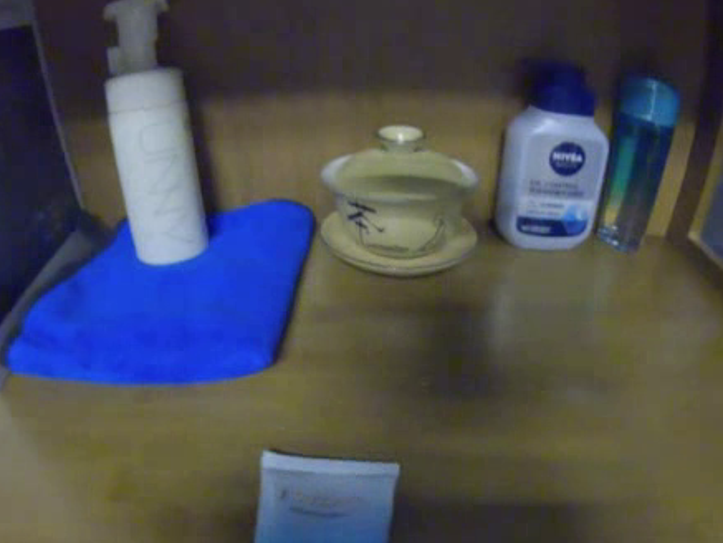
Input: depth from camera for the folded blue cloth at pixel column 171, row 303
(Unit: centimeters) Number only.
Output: 24.0
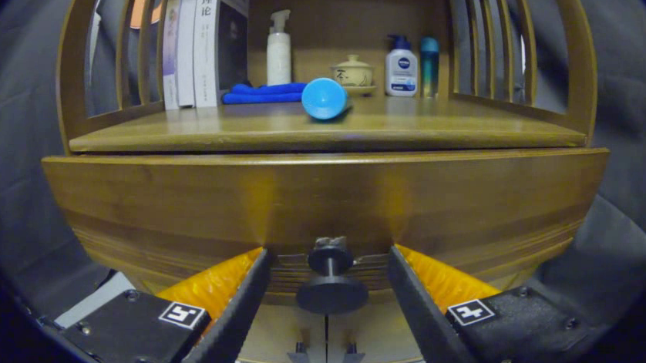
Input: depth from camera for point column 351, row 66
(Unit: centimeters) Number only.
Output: 36.0
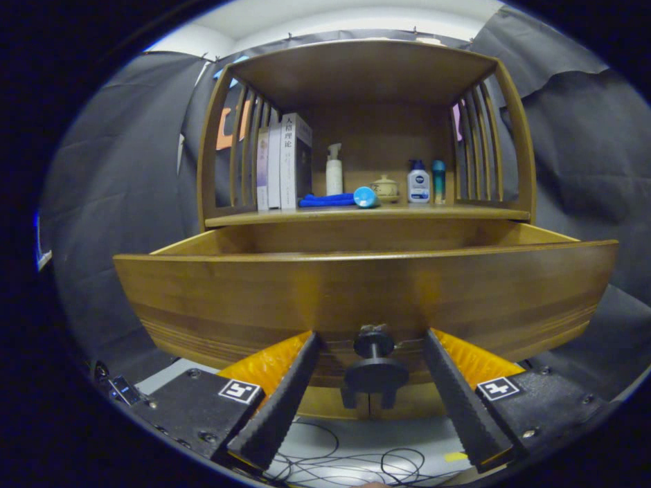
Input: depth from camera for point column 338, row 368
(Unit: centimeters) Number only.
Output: 15.0
